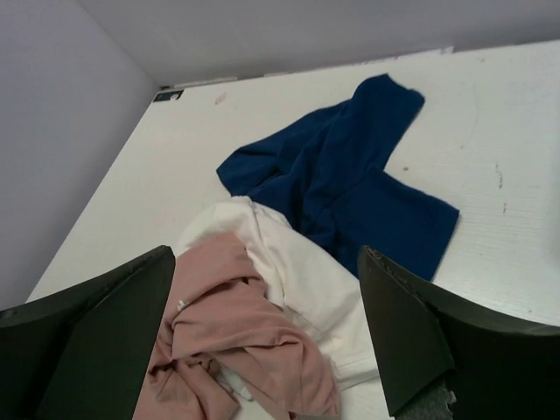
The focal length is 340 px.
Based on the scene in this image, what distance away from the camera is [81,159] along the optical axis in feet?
2.75

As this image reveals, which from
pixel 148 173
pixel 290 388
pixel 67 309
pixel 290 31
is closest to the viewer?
pixel 67 309

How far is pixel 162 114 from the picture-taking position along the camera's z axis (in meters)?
0.86

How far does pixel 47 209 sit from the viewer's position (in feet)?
2.59

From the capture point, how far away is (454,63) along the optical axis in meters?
0.51

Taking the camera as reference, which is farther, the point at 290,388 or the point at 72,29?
the point at 72,29

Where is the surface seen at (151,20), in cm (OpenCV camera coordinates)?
(-28.4, -43.1, 75.0)

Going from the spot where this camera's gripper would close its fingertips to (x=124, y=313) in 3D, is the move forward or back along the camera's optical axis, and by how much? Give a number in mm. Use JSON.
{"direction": "back", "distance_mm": 47}

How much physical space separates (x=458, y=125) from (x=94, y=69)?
826mm

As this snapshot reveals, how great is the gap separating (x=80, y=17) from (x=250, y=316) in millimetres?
843

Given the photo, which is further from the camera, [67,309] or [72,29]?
[72,29]

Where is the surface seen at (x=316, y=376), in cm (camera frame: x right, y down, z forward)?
(3.4, 15.3, 32.2)

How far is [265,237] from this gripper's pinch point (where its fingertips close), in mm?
267

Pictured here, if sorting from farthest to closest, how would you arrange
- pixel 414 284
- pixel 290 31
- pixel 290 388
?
1. pixel 290 31
2. pixel 290 388
3. pixel 414 284

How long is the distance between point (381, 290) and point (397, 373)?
27 mm

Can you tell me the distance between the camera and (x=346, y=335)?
381 mm

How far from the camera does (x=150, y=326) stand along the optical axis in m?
0.12

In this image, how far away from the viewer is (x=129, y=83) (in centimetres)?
91.1

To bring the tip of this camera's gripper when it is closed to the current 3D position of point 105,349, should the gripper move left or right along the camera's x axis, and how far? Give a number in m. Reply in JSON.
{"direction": "left", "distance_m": 0.041}

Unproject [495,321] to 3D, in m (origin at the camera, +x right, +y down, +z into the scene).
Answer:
(0.045, 0.022, 0.070)

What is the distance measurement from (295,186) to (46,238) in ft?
2.18

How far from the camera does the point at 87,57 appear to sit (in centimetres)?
81.8

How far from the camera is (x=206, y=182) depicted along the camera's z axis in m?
0.64

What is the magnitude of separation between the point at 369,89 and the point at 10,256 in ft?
2.66

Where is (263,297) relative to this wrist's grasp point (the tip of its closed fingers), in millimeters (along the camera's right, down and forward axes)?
(-11, 71, 216)

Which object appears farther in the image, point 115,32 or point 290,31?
point 115,32

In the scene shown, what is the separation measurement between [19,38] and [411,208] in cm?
84.2
